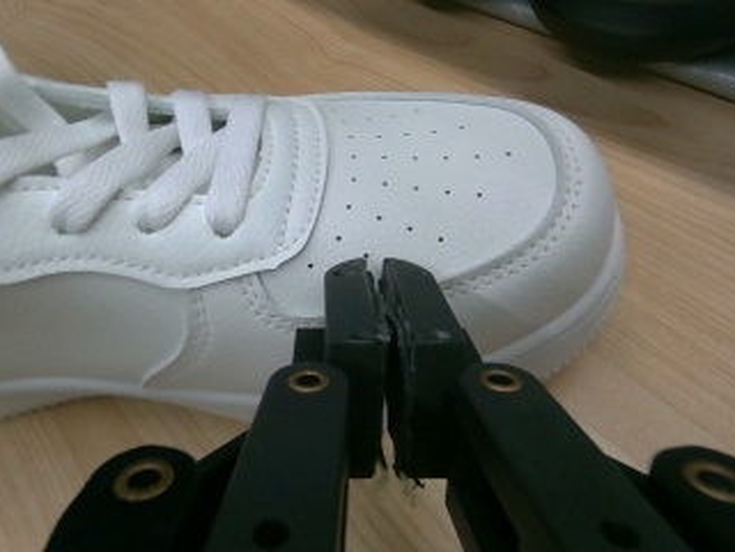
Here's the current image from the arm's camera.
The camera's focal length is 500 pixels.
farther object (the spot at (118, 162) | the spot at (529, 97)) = spot at (529, 97)
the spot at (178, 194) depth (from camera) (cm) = 10.3
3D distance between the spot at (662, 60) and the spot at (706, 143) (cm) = 3.4
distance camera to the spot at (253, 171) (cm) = 11.0
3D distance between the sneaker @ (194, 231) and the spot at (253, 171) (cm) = 1.9
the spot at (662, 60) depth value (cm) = 18.6
